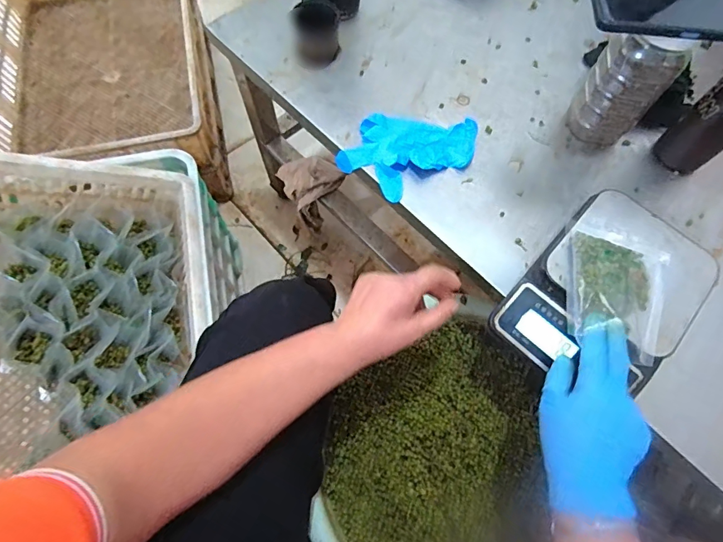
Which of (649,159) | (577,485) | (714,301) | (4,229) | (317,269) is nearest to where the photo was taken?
(577,485)

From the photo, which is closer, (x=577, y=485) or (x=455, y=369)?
(x=577, y=485)

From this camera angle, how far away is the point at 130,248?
67.5 centimetres

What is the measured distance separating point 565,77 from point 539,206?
0.735 feet

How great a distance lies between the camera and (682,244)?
1.454ft

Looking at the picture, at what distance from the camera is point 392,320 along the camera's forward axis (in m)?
0.387

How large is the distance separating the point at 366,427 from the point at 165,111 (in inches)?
32.10

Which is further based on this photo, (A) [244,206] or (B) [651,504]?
(A) [244,206]

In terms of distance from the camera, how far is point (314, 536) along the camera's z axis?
0.487m

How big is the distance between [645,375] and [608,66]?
340 mm

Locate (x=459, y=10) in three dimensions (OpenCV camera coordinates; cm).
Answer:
(15.0, -39.6, 63.8)

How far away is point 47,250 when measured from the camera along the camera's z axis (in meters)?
0.641

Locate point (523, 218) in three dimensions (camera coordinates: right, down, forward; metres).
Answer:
(0.197, -0.063, 0.509)

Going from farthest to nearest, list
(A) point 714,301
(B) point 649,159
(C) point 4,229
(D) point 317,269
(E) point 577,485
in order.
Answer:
(D) point 317,269 > (C) point 4,229 > (B) point 649,159 > (A) point 714,301 > (E) point 577,485

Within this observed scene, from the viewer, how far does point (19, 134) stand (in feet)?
2.994

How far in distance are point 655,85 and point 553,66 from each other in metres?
0.174

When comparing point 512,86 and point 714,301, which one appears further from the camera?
point 512,86

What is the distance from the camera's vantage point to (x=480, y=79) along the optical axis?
1.951ft

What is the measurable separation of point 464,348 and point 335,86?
400mm

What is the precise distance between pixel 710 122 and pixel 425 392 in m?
0.469

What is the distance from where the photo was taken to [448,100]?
1.889 feet

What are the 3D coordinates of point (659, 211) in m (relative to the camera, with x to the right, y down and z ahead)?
(0.374, -0.075, 0.521)

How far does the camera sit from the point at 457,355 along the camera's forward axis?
1.942 ft
